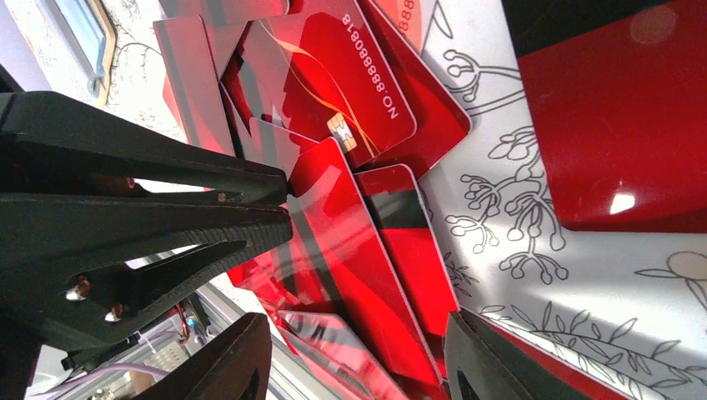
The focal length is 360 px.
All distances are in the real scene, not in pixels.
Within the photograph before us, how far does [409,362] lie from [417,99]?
9.1 cm

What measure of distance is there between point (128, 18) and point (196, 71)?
86mm

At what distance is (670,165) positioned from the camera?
0.185ft

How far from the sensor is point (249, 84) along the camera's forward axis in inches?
5.19

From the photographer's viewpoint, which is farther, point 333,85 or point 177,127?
point 177,127

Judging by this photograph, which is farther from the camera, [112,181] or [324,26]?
[112,181]

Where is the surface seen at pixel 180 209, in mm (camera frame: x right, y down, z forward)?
(-50, 2, 102)

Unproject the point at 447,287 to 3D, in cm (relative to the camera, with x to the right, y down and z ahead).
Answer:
(2.6, 2.4, 10.1)

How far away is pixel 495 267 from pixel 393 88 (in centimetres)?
5.1

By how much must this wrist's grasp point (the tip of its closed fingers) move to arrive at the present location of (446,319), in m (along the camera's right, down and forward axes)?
(0.025, 0.001, 0.011)

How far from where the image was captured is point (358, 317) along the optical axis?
0.139 m

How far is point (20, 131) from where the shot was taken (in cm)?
9.7

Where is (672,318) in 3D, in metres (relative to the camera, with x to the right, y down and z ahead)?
(0.059, 0.022, 0.066)

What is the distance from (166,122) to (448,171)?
0.684ft

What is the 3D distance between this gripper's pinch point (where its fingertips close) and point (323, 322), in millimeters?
71

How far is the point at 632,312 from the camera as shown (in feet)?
0.232

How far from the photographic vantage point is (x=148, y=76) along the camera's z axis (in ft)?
0.708

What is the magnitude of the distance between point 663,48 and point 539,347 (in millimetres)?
72

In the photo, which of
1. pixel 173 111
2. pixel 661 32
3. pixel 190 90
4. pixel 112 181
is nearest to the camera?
pixel 661 32

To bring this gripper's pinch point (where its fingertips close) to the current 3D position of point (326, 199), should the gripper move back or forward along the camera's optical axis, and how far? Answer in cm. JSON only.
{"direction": "forward", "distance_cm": 2.7}

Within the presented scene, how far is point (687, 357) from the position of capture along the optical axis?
6.7 centimetres

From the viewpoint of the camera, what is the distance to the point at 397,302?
11.6 cm

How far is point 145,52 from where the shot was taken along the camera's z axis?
0.203 metres

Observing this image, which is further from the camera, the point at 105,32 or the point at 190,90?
the point at 105,32

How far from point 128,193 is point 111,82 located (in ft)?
0.701

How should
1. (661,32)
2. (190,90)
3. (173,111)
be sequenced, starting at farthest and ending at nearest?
1. (173,111)
2. (190,90)
3. (661,32)

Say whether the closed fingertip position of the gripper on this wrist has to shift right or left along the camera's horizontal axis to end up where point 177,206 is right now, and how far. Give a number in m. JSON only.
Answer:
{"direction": "left", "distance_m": 0.053}
